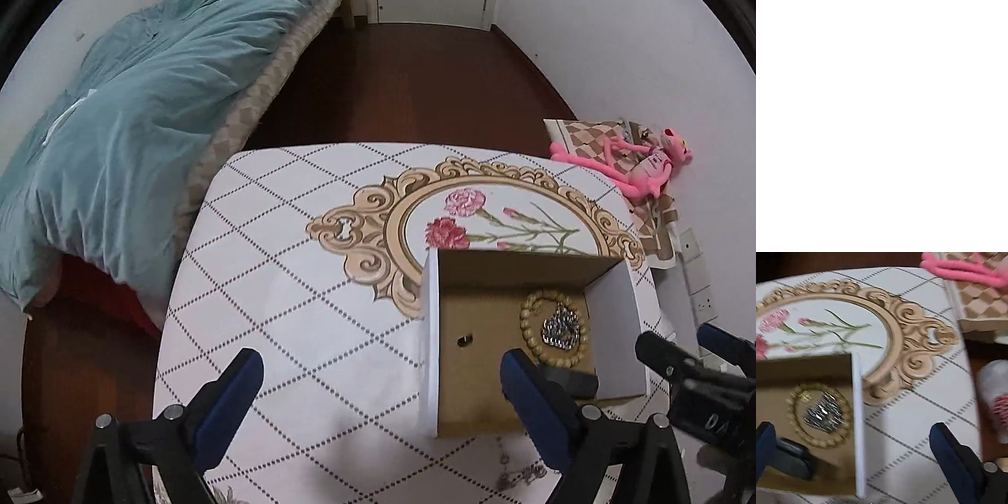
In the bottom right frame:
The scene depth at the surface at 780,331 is 25 cm.
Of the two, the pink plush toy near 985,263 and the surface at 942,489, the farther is the pink plush toy near 985,263.
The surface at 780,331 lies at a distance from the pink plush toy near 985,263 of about 75 cm.
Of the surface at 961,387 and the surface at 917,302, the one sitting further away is the surface at 917,302.
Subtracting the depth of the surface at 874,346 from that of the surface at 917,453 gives -4 cm.
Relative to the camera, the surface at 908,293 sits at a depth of 28 cm.
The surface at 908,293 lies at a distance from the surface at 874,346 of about 10 cm.
